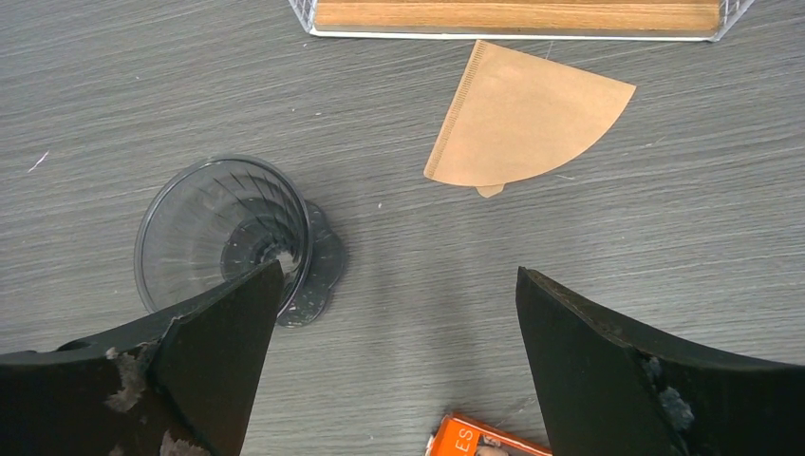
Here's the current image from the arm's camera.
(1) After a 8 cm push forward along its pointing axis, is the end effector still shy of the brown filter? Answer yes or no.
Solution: yes
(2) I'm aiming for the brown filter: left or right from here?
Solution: right
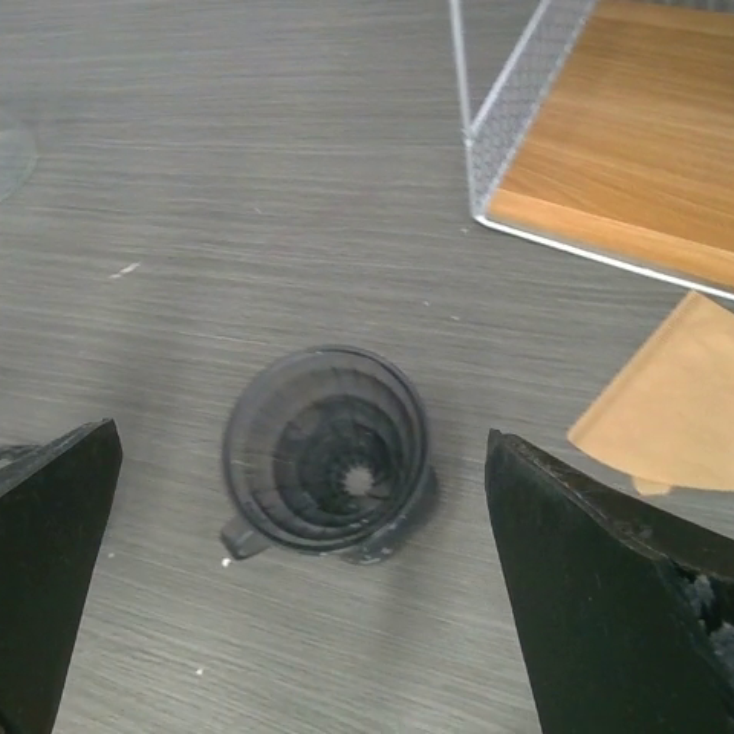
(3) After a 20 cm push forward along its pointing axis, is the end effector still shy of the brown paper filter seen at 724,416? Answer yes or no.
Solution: no
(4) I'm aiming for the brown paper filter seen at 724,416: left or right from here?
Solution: right
